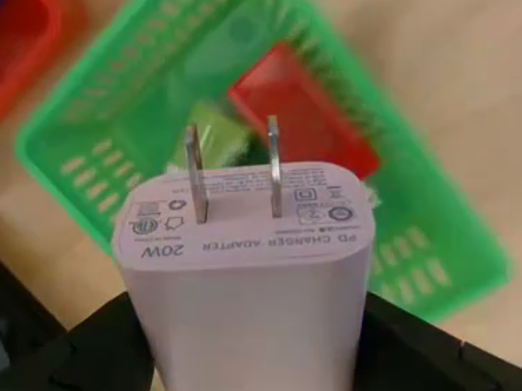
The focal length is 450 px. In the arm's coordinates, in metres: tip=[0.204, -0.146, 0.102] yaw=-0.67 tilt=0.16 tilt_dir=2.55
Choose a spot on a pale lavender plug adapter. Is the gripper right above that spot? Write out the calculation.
Pale lavender plug adapter: pixel (242, 282)
Going straight down, the gripper lands at: (245, 302)
Offset right in the image ~ 0.001 m
Offset up in the image ~ 0.024 m
Image right, in the arm's axes = (cos(yaw), sin(yaw)) = (cos(-0.67), sin(-0.67)) = (0.784, -0.621)
Image up, in the arm's axes = (-sin(yaw), cos(yaw)) = (0.621, 0.784)
Move = offset right * image right + offset up * image up = 0.001 * (0.784, -0.621) + 0.024 * (0.621, 0.784) = (0.016, 0.018) m
Goal = tip + move = (0.204, -0.146) + (0.016, 0.018) = (0.220, -0.128) m
Length of the move = sqrt(0.016**2 + 0.018**2) = 0.024 m
Lined up (within 0.02 m)? 0.024 >= 0.02, so no
